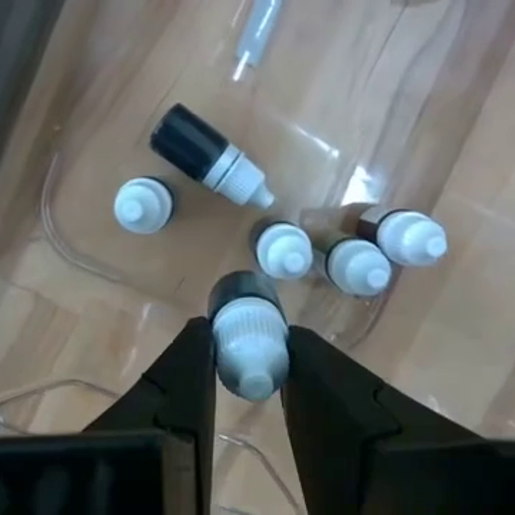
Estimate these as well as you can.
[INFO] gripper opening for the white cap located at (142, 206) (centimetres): 2
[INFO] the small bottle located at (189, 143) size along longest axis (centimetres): 5
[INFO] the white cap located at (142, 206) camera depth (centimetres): 14
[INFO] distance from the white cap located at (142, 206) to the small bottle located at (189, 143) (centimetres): 3
